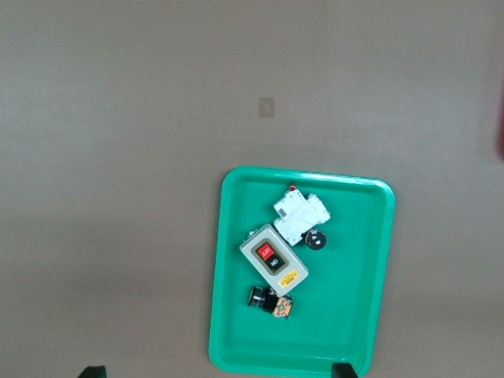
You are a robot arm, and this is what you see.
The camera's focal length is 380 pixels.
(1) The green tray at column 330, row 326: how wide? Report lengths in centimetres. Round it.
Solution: 26cm, roughly.
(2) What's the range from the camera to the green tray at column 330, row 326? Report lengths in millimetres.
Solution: It's roughly 628mm from the lens.
